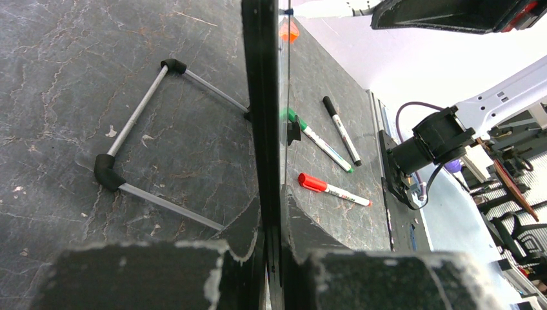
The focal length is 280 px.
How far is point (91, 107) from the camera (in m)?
0.199
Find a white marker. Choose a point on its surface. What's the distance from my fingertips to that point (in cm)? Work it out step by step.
Where the fingertips would meet: at (274, 190), depth ≈ 14.9 cm
White marker: at (327, 103), depth ≈ 50.3 cm
Ahead = object depth - fingertip depth = 50.3 - 14.9 = 35.4 cm
Right of the fingertips ≈ 9.1 cm
Down from the fingertips ≈ -11.4 cm
Distance = √(ahead² + right² + down²) = √(35.4² + 9.1² + (-11.4)²) = 38.3 cm
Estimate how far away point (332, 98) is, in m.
0.552
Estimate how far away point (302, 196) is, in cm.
31.3
